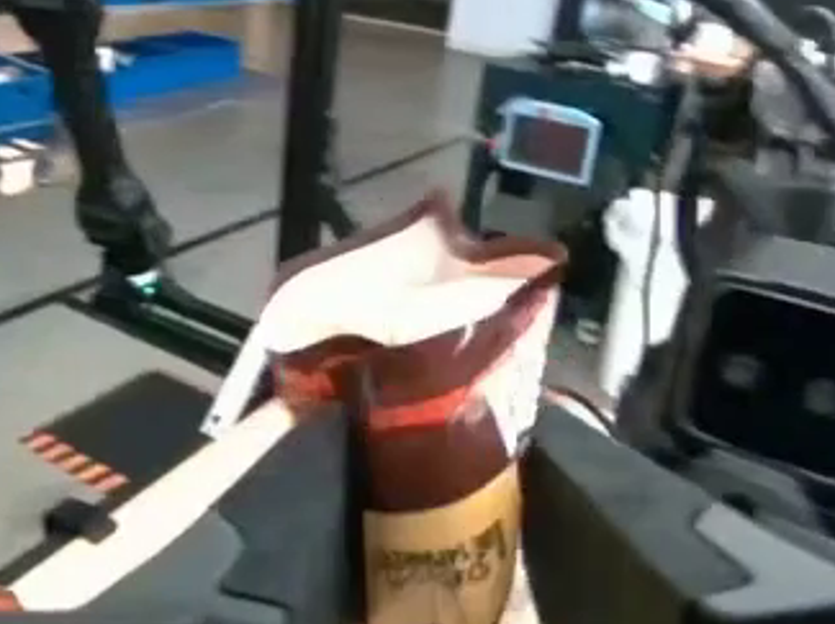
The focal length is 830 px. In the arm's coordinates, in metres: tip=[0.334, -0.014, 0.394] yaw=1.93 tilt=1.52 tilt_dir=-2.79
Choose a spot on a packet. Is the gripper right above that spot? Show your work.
Packet: pixel (417, 435)
Going straight down, the gripper lands at: (425, 439)
Offset right in the image: about -0.003 m
Offset up in the image: about -0.015 m
Image right, in the arm's axes = (cos(yaw), sin(yaw)) = (cos(1.93), sin(1.93)) = (-0.352, 0.936)
Image up, in the arm's axes = (-sin(yaw), cos(yaw)) = (-0.936, -0.352)
Move = offset right * image right + offset up * image up = -0.003 * (-0.352, 0.936) + (-0.015) * (-0.936, -0.352) = (0.015, 0.002) m
Target = tip + move = (0.334, -0.014) + (0.015, 0.002) = (0.349, -0.012) m
Length of the move = sqrt(0.015^2 + 0.002^2) = 0.015 m
Lined up (within 0.02 m)? 0.015 < 0.02, so yes
